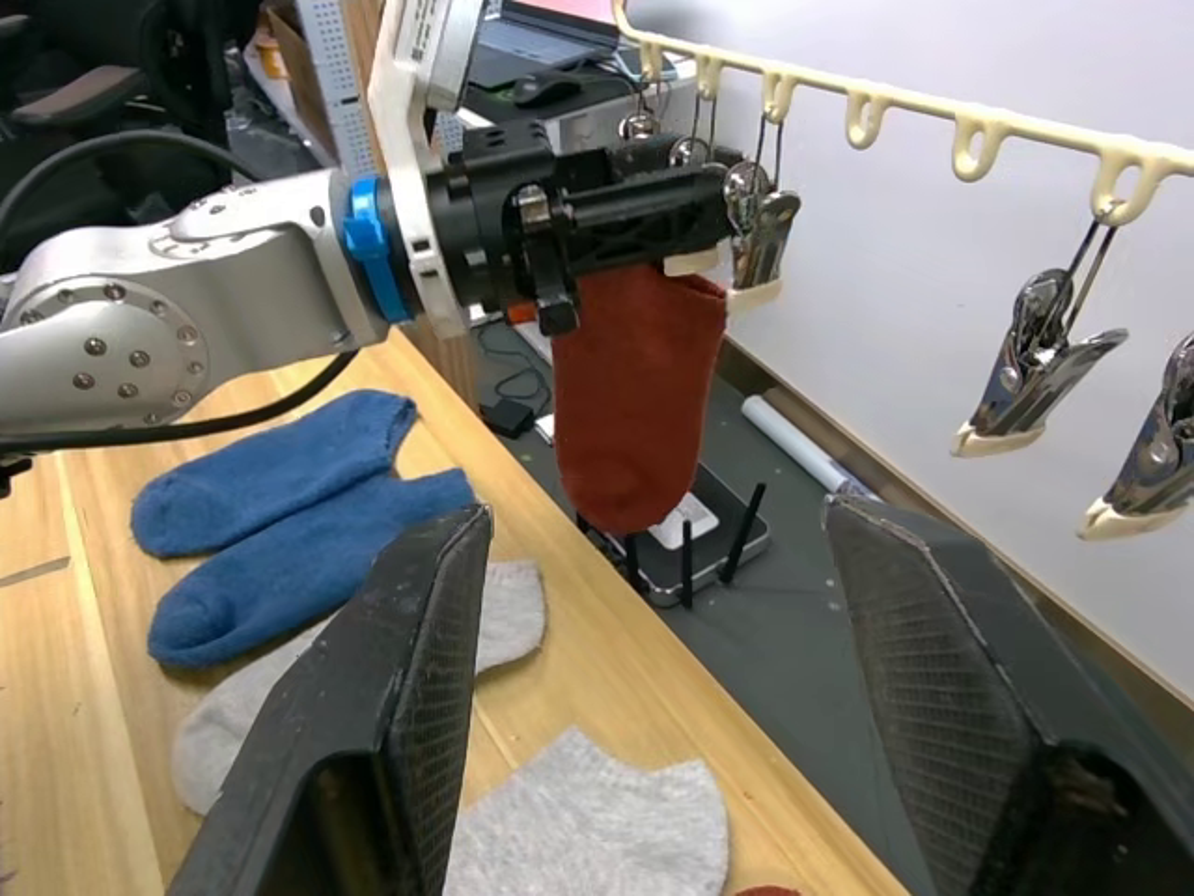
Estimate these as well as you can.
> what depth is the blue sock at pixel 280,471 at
50.2 cm.
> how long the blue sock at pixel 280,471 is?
20.0 cm.
